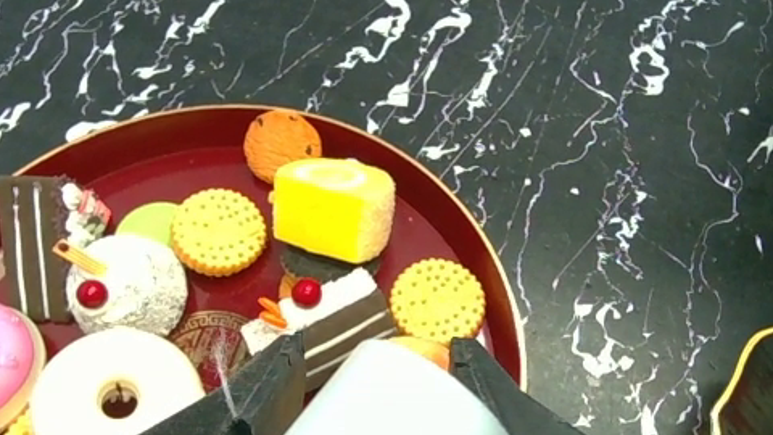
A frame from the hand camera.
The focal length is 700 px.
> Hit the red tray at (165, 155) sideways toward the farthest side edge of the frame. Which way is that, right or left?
right
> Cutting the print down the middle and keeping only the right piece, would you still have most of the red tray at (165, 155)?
no
